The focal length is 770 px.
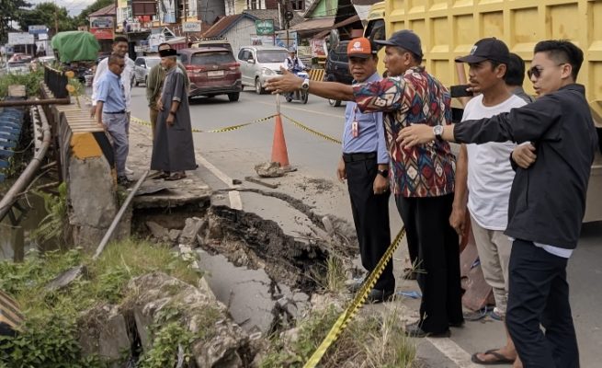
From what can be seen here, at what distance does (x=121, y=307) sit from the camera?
4.73m

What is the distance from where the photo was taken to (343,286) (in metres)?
5.35

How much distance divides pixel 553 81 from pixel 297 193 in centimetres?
602

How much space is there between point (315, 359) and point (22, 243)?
7.24m

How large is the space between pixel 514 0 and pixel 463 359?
3401 millimetres

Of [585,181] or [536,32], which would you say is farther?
[536,32]

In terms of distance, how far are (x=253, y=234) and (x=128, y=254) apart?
7.36ft

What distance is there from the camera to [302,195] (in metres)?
9.13

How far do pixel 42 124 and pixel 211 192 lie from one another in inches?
281

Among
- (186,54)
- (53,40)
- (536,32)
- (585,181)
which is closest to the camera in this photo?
(585,181)

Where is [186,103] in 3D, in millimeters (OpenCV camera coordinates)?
(-1489, -1042, 9977)

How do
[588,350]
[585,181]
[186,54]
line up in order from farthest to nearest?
[186,54] → [588,350] → [585,181]

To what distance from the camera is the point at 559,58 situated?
3350 millimetres

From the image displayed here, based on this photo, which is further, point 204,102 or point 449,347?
point 204,102

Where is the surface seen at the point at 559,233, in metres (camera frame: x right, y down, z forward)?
(1.11, 0.21, 3.32)

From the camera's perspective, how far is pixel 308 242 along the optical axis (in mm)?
7016

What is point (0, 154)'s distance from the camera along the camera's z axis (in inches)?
403

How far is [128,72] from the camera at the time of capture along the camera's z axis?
10648 millimetres

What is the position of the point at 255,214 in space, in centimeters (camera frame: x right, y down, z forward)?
(-49, 33, 815)

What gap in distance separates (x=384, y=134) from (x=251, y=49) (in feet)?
79.7

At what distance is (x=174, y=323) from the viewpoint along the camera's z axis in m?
4.23

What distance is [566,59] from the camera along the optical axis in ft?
11.0

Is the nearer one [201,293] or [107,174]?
[201,293]
